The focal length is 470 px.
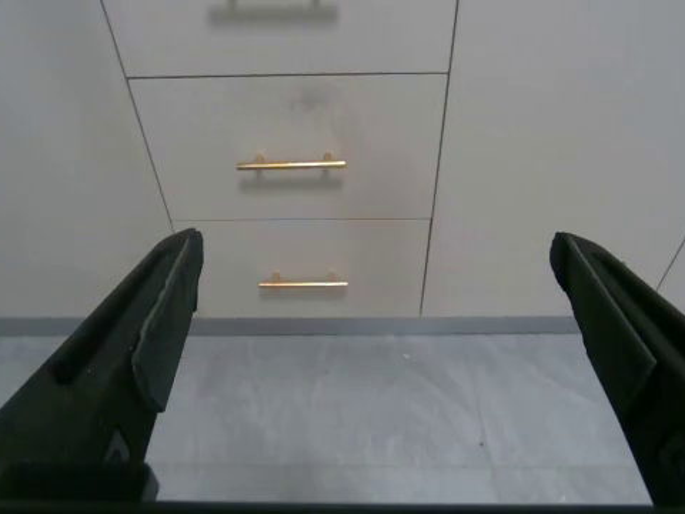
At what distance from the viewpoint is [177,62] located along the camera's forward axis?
0.584 metres

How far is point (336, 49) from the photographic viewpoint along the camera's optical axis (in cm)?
58.1

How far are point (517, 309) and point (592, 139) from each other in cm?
39.0

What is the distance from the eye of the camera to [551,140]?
2.228 feet

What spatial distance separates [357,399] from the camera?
850 mm

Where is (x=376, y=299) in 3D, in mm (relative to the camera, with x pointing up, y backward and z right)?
(-81, -910, 64)

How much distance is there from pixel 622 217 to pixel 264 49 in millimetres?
632

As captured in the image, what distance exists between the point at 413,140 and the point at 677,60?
34.9 cm

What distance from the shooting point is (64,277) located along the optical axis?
34.14 inches

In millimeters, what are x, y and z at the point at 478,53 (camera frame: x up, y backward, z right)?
(257, -590, 172)

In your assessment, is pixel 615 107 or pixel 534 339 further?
pixel 534 339

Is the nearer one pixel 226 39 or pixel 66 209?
pixel 226 39

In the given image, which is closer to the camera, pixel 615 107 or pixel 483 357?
pixel 615 107

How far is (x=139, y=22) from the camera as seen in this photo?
1.811 ft

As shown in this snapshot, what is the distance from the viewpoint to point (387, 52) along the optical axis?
585 millimetres

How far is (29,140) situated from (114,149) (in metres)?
0.119

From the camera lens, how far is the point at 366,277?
86.6 centimetres

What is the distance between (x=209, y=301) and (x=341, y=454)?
374mm

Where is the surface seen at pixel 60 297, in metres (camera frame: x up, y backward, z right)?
(-0.079, -0.908, -0.545)

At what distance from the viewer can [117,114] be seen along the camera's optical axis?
634mm

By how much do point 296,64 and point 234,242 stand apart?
32.4 centimetres
